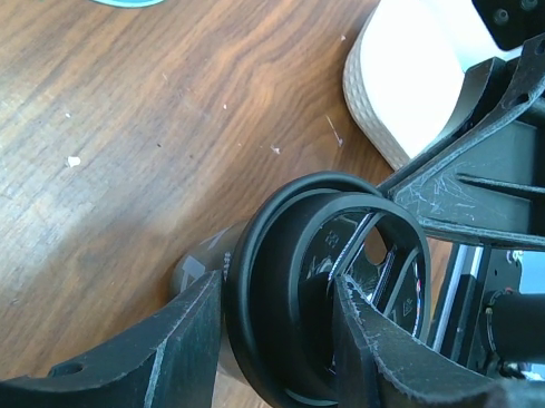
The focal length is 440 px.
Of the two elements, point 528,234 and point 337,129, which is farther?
point 337,129

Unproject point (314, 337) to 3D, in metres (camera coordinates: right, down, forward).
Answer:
(0.012, 0.037, 0.119)

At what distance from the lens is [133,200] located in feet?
0.616

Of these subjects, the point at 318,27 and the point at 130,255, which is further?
the point at 318,27

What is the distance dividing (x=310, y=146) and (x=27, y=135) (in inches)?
5.79

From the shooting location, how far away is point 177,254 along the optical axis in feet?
0.648

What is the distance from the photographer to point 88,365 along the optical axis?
73 mm

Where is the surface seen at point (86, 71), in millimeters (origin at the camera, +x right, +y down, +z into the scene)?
(-75, -54, 181)

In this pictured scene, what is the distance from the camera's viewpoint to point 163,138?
200 mm

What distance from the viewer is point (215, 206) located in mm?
213

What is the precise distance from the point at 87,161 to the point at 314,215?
4.04 inches

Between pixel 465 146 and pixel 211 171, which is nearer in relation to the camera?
pixel 465 146

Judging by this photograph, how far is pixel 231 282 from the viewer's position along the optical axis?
124mm

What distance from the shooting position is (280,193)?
0.439 ft

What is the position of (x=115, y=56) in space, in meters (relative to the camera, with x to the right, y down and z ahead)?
(-0.067, -0.063, 0.190)

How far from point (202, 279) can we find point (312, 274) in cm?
3.2

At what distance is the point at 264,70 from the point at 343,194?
13.3 centimetres

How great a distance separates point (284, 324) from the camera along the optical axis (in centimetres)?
11.8

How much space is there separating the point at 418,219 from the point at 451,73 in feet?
0.902

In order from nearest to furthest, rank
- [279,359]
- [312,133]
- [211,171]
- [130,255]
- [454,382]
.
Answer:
[454,382]
[279,359]
[130,255]
[211,171]
[312,133]

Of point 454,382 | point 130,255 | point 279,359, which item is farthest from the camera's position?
point 130,255

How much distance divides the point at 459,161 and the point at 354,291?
2.93 inches

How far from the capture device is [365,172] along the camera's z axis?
0.947 ft
